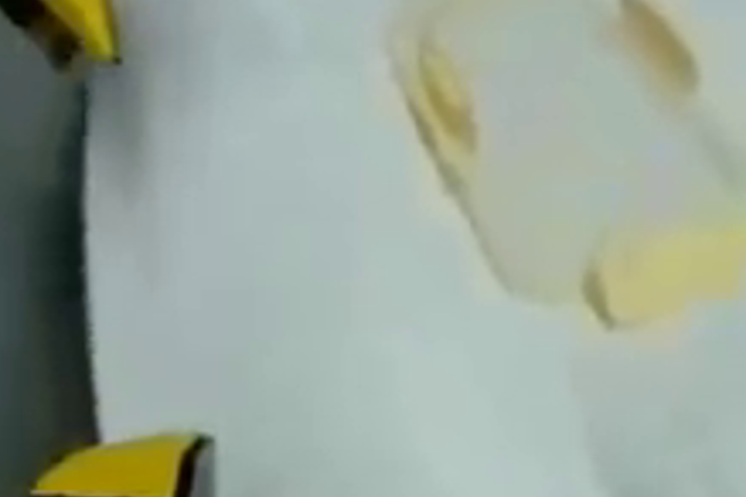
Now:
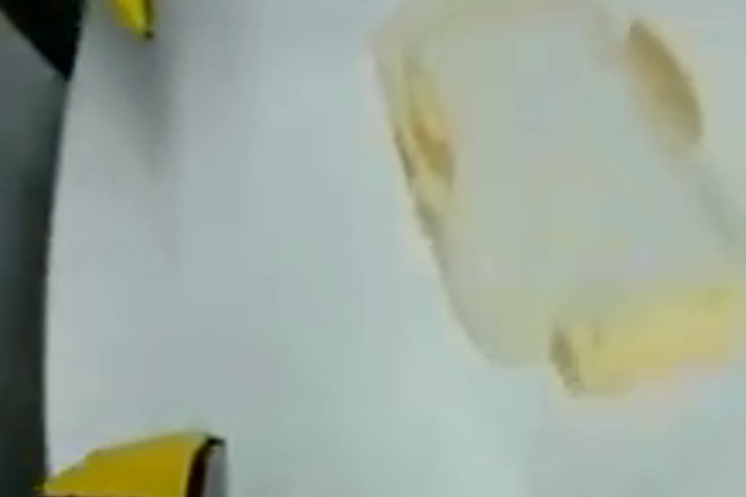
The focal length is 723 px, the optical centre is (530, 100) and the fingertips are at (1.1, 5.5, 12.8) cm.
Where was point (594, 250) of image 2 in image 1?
[611, 196]
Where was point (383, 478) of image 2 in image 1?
[434, 420]
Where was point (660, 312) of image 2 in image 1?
[676, 250]
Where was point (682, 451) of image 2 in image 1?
[712, 373]
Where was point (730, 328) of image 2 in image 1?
[743, 260]
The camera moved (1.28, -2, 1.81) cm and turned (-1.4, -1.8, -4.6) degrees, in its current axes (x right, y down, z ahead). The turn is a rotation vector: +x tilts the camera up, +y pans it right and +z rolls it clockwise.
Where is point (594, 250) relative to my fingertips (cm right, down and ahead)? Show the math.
Match in image 1: (611, 196)
Lens distortion: small
Corrected for the turn = (611, 196) rotated by (1.4, 1.8, 4.6) degrees = (627, 186)
Parallax in y = 186 - 250 = -64 px
Pixels from centre = 186 - 100 = 86 px
Depth = (focal length × move down - pixels from centre × move ahead) / parallax = (723 × (-2) - 86 × 1.81) / (-64) = (-1446 - 155.66) / (-64) = -1601.66 / (-64) = 25.0 cm
Right of the camera = (x - centre x) × depth / focal length = (594 - 530) × 25.0 / 723 = 2.2 cm
Down from the camera = (y - centre y) × depth / focal length = (250 - 100) × 25.0 / 723 = 5.2 cm
Offset = (right, down, depth) - fingertips = (2.2, 5.2, 25.0) - (1.1, 5.5, 12.8) = (1.1, -0.3, 12.2) cm
Between the fingers? no
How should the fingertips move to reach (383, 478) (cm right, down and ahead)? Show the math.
Match in image 1: (434, 420)
Lens distortion: too large to triangulate
Estimated depth ≈ 18.3 cm
Right of the camera ≈ -4.2 cm
Down from the camera ≈ 10.8 cm
Offset = (right, down, depth) - fingertips = (-4.2, 10.8, 18.3) - (1.1, 5.5, 12.8) = (-5.3, 5.3, 5.5) cm
Between the fingers? no
